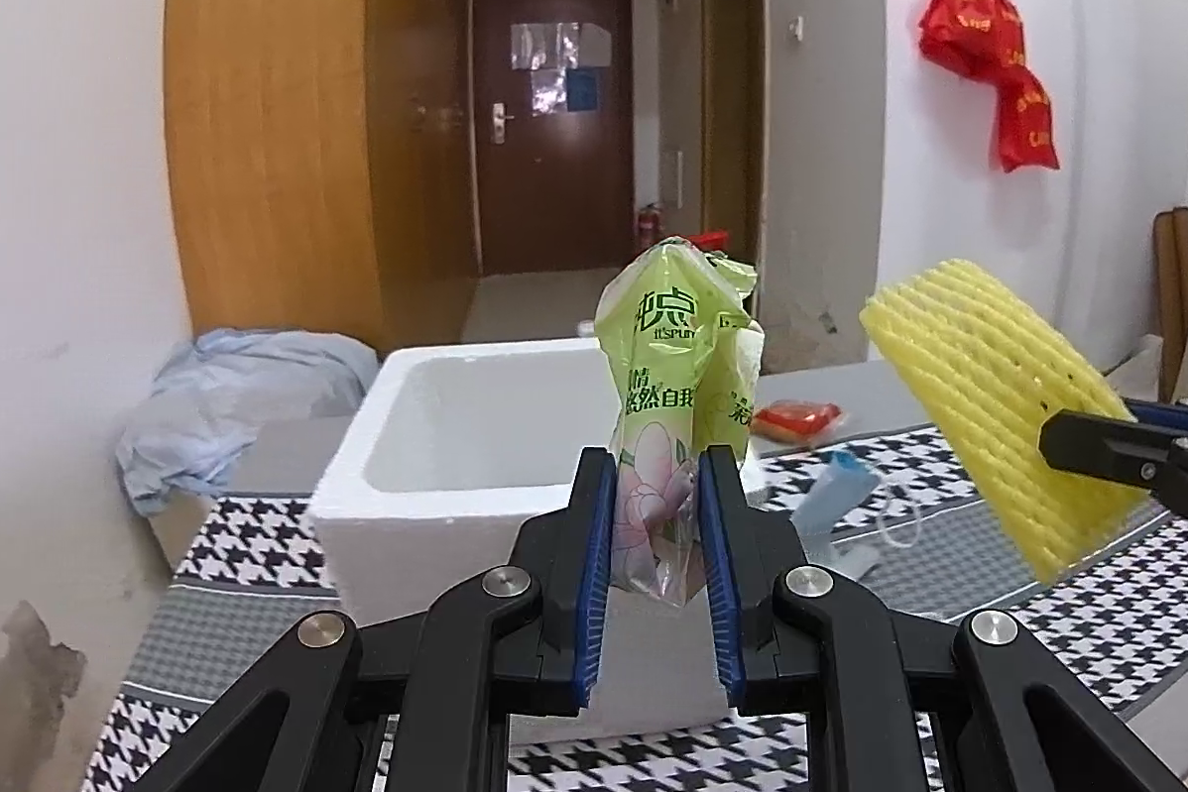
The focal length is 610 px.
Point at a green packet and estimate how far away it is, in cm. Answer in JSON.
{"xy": [668, 316], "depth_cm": 12.4}
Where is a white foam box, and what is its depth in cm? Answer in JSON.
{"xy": [464, 441], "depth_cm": 36.2}
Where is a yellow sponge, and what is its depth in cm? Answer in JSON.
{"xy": [977, 357], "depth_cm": 17.8}
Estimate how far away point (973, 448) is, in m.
0.166
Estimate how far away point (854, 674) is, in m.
0.057
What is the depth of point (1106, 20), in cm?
146.2
